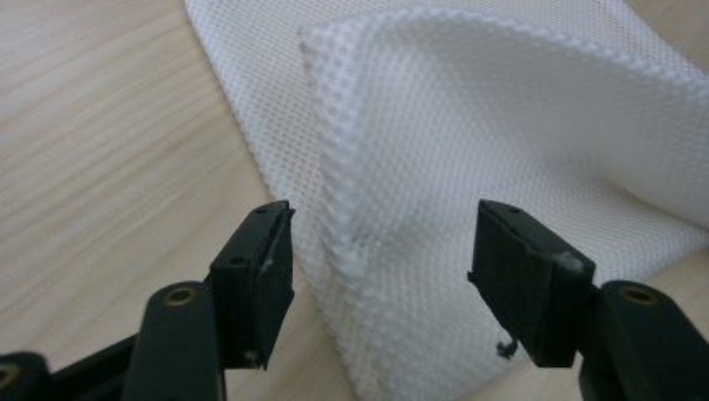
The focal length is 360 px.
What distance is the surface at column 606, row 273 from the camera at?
Depth: 0.163 meters.
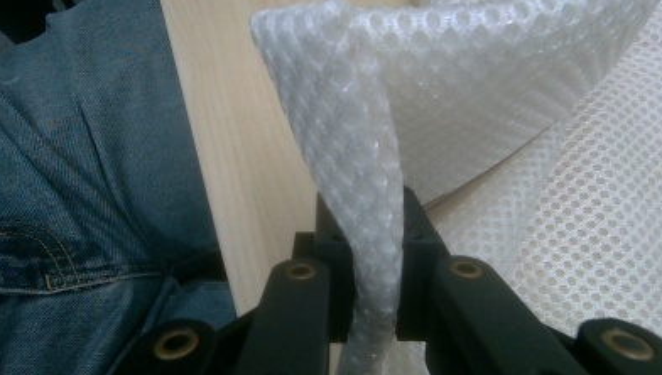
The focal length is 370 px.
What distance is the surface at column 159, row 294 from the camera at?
Depth: 0.225 meters.
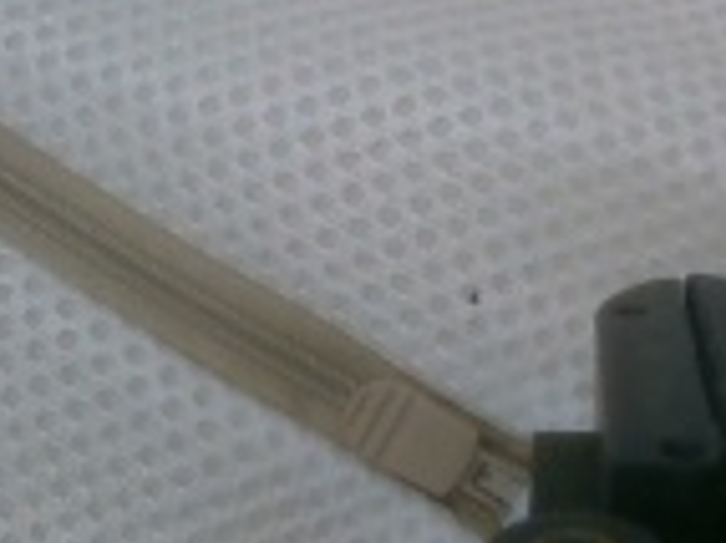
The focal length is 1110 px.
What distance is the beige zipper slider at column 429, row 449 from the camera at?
Depth: 0.121 meters.
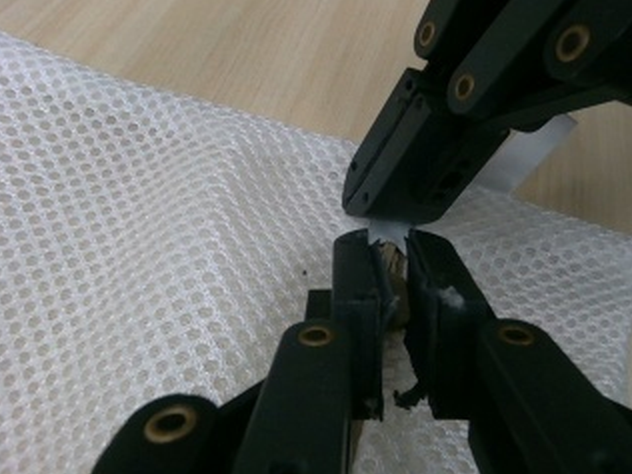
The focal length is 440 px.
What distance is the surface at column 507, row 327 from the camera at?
Depth: 0.068 meters.
